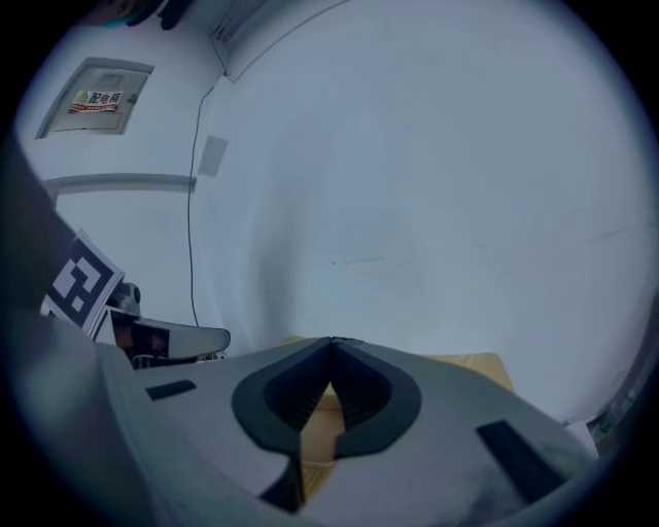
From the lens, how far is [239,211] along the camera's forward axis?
1.817 feet

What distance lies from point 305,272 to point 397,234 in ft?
0.867

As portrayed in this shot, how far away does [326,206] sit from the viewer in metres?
0.372

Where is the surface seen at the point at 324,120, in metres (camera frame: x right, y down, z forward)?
(-0.015, -0.373, 0.331)

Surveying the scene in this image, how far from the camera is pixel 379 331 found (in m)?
0.356

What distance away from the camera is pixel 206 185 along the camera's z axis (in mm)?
623

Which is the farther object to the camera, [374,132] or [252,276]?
[252,276]

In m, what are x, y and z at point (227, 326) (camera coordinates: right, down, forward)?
(-0.539, 0.343, 0.686)

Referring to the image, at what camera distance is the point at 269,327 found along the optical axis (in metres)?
0.574

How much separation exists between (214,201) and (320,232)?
0.667 m

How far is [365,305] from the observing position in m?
0.364

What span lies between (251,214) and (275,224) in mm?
136

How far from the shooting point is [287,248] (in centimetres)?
45.5

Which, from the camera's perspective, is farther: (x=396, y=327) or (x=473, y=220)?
(x=396, y=327)

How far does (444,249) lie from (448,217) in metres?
0.062

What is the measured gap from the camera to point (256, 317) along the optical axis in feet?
1.987

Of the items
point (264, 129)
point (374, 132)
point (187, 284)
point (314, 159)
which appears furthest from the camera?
point (187, 284)

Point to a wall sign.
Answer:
[99,100]
